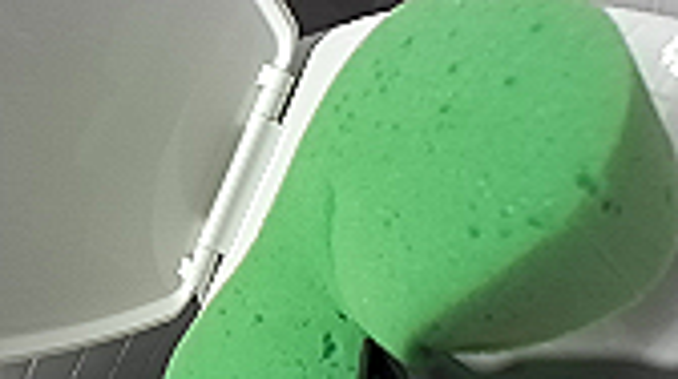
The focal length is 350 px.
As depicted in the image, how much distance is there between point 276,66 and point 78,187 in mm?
177

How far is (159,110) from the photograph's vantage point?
10.50 inches

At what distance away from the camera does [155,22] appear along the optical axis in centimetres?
24.5

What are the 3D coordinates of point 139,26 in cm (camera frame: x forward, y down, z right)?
(24.1, -11.5, -13.1)

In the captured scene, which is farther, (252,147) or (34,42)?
(252,147)

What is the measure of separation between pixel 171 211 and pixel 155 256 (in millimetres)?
43

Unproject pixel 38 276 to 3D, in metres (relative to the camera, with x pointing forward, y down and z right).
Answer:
(0.258, 0.062, -0.215)

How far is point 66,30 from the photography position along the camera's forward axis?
22.3 centimetres

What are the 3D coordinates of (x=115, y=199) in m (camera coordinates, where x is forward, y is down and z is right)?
(0.271, 0.006, -0.166)

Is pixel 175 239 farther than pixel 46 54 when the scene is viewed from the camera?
Yes

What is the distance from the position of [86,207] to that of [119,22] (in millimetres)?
135

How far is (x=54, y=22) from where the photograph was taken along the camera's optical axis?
0.219 m

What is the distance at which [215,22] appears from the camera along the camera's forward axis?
264 millimetres

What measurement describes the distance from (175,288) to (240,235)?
86mm

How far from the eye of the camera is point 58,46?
8.81 inches

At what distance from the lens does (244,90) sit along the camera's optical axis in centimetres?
29.4

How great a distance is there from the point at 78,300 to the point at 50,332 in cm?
3.0

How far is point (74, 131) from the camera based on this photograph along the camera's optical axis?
0.242 metres

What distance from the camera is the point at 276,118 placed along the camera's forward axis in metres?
0.295

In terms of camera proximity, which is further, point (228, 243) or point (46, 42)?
point (228, 243)

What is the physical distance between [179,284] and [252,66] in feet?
0.682
